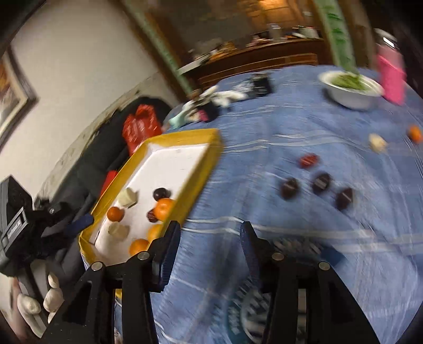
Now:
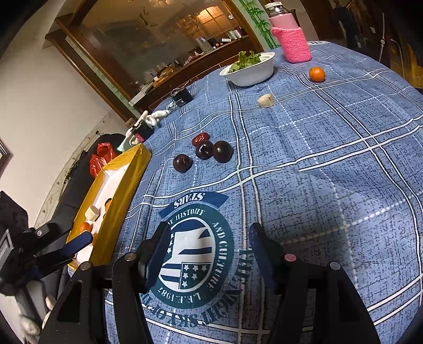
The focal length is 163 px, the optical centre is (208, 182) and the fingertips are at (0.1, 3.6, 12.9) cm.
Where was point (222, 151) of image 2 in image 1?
[348, 198]
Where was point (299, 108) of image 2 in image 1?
[407, 176]
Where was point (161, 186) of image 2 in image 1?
[255, 209]
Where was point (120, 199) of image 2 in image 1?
[182, 204]
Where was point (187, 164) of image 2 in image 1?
[295, 191]
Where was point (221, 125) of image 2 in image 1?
[335, 153]
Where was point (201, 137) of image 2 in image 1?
[313, 160]
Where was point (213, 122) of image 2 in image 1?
[323, 144]
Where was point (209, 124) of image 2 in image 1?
[318, 143]
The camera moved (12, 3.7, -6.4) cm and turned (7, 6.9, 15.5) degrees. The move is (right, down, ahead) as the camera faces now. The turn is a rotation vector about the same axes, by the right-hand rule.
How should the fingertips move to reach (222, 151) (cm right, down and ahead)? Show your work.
In image 1: (348, 198)
Lens distortion: too large to triangulate
Estimated depth ≈ 20.4 cm
Right of the camera = (x - centre x) * depth / focal length = (222 - 208) * 20.4 / 163 = 1.8 cm
Down from the camera = (y - centre y) * depth / focal length = (151 - 182) * 20.4 / 163 = -3.9 cm
From the fingertips = (right, down, depth) - fingertips = (1.8, -3.9, 20.4) - (0.1, 3.6, 12.9) = (1.7, -7.5, 7.5) cm
Would the fingertips close on that exact spot? no
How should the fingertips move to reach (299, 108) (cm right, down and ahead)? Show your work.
In image 1: (407, 176)
Lens distortion: too large to triangulate
Estimated depth ≈ 19.5 cm
Right of the camera ≈ 13.4 cm
Down from the camera ≈ -10.9 cm
From the fingertips = (right, down, depth) - fingertips = (13.4, -10.9, 19.5) - (0.1, 3.6, 12.9) = (13.3, -14.5, 6.6) cm
Would the fingertips close on that exact spot? no
